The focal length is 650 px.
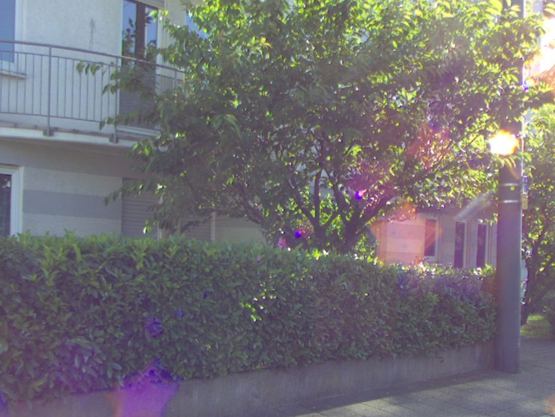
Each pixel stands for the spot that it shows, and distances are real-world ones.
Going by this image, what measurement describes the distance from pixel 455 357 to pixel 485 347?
724mm

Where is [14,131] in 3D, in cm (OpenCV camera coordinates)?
(-336, -94, 814)

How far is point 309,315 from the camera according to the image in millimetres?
5849

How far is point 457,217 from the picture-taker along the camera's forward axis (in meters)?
16.0

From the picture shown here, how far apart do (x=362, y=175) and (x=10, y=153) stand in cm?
456

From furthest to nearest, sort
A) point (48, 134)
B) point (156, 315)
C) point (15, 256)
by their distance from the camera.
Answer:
1. point (48, 134)
2. point (156, 315)
3. point (15, 256)

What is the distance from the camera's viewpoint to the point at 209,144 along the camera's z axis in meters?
7.18

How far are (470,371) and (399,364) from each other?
141 centimetres

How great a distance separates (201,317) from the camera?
16.5 ft

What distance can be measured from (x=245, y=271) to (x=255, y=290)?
0.59 feet

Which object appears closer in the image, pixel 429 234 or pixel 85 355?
pixel 85 355

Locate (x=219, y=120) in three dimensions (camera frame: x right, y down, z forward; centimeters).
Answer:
(-56, -80, 619)

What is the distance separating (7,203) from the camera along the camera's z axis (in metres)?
8.69

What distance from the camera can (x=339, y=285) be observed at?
6.11 m

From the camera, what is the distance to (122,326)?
4584 mm

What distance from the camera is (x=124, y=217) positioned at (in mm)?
9627

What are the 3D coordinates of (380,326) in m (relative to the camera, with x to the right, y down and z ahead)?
(1.05, 1.17, 6.68)

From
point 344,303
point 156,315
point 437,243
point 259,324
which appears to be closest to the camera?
point 156,315

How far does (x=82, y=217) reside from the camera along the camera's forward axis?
9.11 meters

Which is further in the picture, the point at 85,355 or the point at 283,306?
the point at 283,306

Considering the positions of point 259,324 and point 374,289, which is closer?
point 259,324

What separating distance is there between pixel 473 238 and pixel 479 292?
8858 millimetres

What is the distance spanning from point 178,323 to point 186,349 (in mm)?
240
